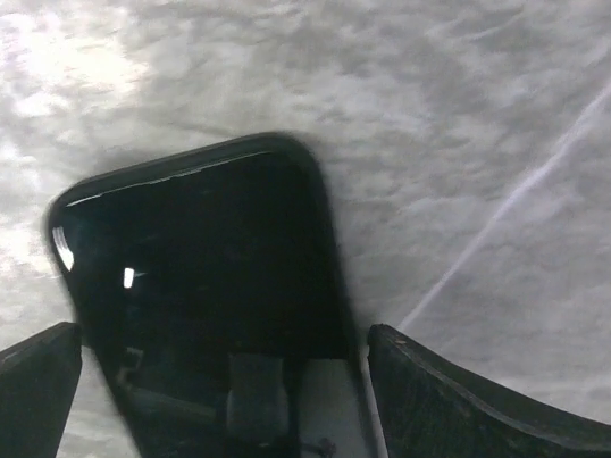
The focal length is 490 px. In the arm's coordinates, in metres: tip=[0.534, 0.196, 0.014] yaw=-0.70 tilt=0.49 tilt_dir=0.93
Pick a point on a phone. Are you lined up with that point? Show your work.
Phone: pixel (204, 285)
Going straight down, the gripper lands at: (221, 332)
Gap right in the picture: about -0.004 m
Gap up in the picture: about 0.016 m
Picture right, in the arm's axes = (cos(yaw), sin(yaw)) = (cos(-0.70), sin(-0.70)) = (0.765, -0.644)
Picture up, in the arm's axes = (-sin(yaw), cos(yaw)) = (0.644, 0.765)
Move = gap right * picture right + gap up * picture up = -0.004 * (0.765, -0.644) + 0.016 * (0.644, 0.765) = (0.007, 0.015) m
Goal = tip + move = (0.534, 0.196) + (0.007, 0.015) = (0.541, 0.211) m
Length of the move = sqrt(0.007^2 + 0.015^2) = 0.017 m
Lined up (within 0.02 m)? 0.017 < 0.02, so yes
